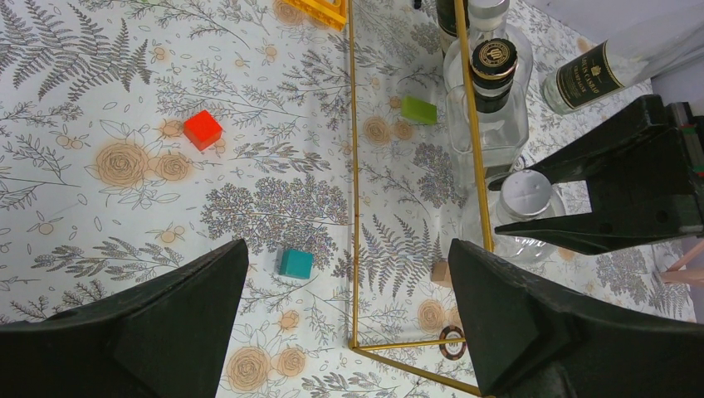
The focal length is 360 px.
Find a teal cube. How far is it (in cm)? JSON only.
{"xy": [296, 260], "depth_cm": 34.7}
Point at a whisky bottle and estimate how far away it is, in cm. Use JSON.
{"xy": [651, 46], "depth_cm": 57.0}
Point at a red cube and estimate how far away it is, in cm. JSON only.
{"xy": [201, 128], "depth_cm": 33.6}
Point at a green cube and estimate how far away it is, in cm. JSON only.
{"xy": [418, 111], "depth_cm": 48.4}
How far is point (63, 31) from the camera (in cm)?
32.5
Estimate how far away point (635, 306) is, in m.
0.61
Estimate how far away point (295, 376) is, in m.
0.35
